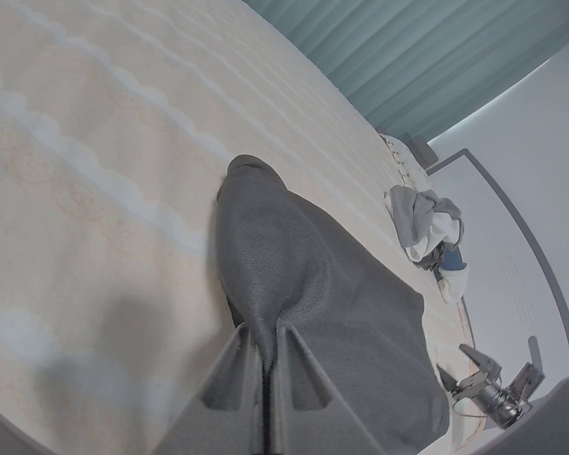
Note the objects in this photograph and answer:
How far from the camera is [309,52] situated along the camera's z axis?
114.1cm

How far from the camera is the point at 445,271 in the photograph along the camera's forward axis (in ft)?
1.872

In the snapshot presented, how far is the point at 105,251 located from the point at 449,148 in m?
1.878

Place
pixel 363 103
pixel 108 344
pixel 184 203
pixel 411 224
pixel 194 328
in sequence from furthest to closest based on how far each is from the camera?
1. pixel 363 103
2. pixel 411 224
3. pixel 184 203
4. pixel 194 328
5. pixel 108 344

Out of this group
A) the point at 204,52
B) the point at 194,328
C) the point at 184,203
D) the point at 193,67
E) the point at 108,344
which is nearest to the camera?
the point at 108,344

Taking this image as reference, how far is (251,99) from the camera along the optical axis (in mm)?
228

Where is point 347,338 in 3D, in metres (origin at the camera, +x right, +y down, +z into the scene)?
(0.045, 0.079, 0.145)

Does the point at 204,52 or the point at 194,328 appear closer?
the point at 194,328

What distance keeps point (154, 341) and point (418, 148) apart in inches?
72.16

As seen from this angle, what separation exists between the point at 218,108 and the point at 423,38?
1.623 meters

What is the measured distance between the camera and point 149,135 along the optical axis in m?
0.113

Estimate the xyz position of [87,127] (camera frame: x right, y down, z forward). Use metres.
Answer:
(-0.106, -0.054, 0.083)

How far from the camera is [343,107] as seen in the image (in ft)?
2.486

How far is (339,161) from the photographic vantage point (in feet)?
1.149

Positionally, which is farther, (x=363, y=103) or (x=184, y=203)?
(x=363, y=103)

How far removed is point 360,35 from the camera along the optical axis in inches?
40.34

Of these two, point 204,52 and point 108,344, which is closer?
point 108,344

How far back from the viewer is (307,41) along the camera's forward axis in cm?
108.8

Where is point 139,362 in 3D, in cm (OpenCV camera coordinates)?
(-5.5, 5.4, 6.7)

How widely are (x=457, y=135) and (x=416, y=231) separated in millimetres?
1508

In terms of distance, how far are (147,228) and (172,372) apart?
0.217 ft

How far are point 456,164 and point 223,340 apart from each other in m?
1.658

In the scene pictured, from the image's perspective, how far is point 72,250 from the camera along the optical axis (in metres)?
0.064
